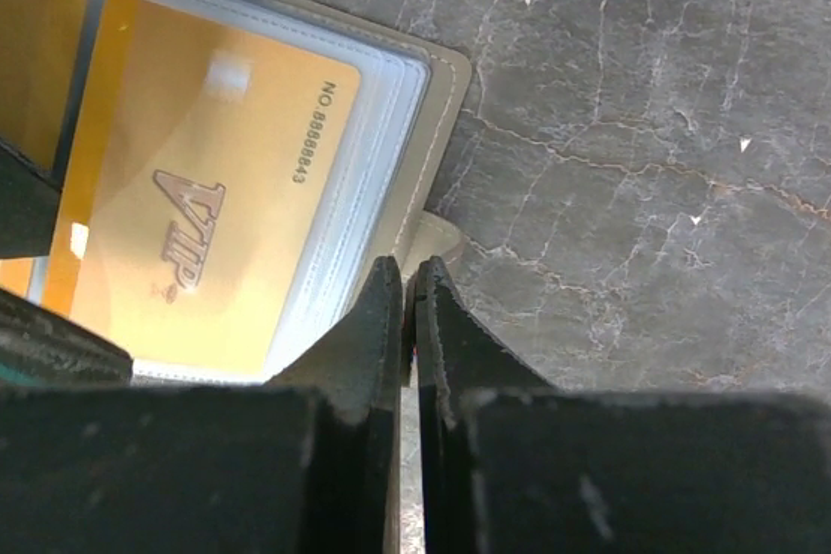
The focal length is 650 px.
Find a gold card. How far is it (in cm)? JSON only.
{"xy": [217, 105], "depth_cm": 14.2}
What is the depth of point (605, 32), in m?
0.159
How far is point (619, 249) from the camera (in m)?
0.181
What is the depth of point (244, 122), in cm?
14.4
